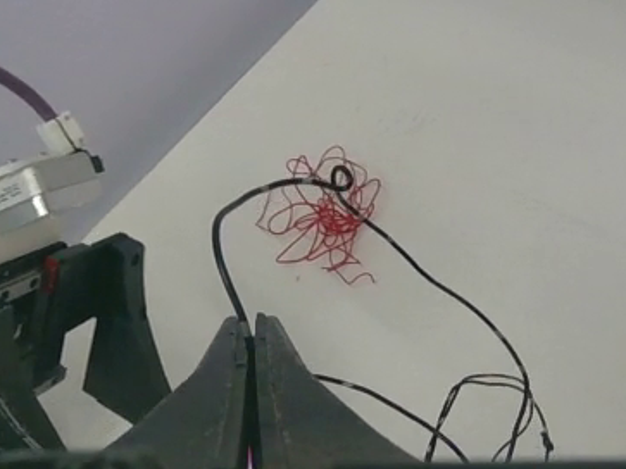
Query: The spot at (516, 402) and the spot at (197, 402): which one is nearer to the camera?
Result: spot at (197, 402)
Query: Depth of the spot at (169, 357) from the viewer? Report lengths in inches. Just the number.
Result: 25.2
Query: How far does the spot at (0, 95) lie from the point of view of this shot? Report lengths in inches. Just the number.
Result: 29.0
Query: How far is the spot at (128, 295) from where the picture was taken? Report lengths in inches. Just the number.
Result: 14.6
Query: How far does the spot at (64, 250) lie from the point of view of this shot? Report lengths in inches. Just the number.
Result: 13.3
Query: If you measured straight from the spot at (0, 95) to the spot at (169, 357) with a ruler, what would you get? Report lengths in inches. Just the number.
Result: 14.3
